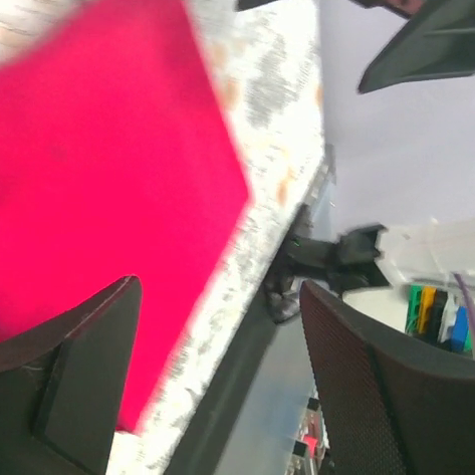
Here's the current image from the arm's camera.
### Is the red cloth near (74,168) less than 0.2 m from where the fingers end?
Yes.

